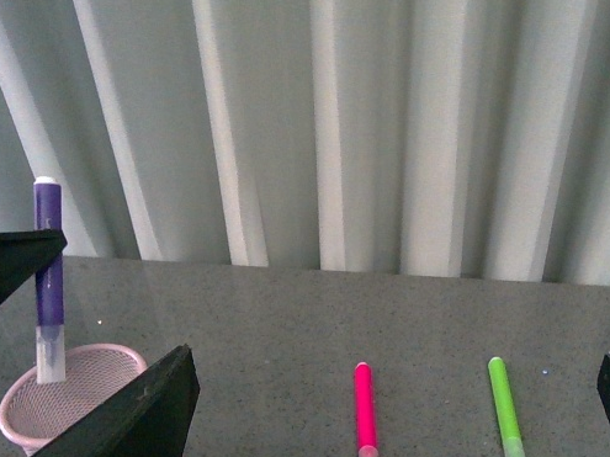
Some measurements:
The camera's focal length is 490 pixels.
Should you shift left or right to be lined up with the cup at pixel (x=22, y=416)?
left
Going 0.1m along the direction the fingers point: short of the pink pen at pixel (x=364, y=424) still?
yes
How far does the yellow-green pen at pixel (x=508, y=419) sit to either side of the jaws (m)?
right 0.125m
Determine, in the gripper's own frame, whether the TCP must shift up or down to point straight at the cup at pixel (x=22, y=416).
down
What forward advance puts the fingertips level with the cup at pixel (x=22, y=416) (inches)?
5.8in
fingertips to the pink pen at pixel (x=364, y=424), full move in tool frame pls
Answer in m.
right 0.004m / down 0.262m / forward 0.208m
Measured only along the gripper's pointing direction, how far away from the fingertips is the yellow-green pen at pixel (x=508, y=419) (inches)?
8.3in
